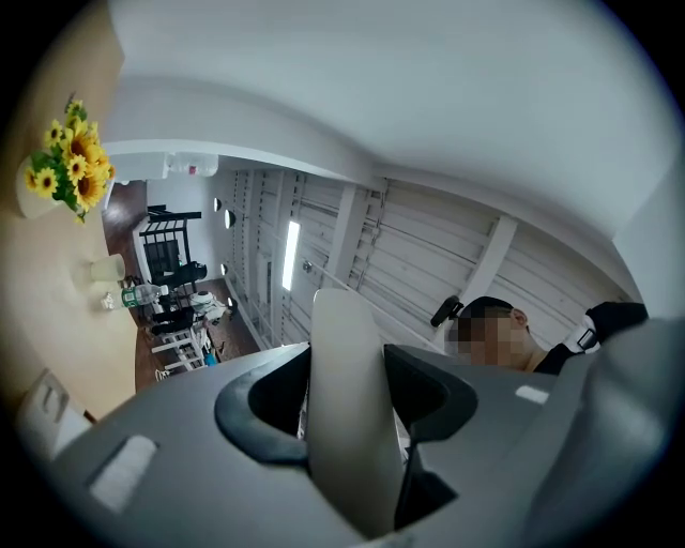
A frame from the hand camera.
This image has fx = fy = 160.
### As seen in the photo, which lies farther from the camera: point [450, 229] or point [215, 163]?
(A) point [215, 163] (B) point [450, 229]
(B)

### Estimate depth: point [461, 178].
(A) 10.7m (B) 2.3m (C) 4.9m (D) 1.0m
(D)

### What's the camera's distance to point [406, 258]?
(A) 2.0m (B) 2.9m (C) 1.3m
(A)

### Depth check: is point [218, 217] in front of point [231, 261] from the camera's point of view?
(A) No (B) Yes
(B)

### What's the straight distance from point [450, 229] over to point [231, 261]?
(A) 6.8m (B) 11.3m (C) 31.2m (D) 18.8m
(A)

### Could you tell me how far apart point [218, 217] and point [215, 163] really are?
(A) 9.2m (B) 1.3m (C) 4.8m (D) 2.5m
(C)

